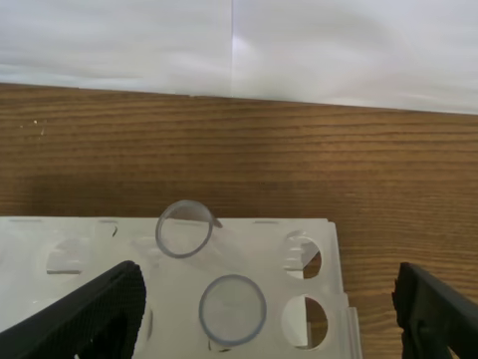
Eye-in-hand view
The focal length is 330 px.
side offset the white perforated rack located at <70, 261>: Left 0.077 m
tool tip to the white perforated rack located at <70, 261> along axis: 0.014 m
